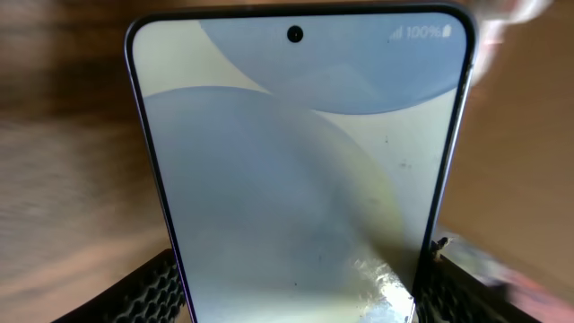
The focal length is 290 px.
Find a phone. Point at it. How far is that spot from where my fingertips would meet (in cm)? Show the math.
Where the fingertips would meet: pixel (284, 265), depth ≈ 9.5 cm
Phone: pixel (300, 97), depth ≈ 6.6 cm
Forward = object depth − fingertip depth = 6.6 − 9.5 = -2.9 cm
Right of the fingertips ≈ 0.4 cm
Down from the fingertips ≈ -4.8 cm
Distance = √(forward² + right² + down²) = √((-2.9)² + 0.4² + (-4.8)²) = 5.6 cm
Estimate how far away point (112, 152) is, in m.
0.113
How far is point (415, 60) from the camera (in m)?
0.061
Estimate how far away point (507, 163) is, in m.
0.759
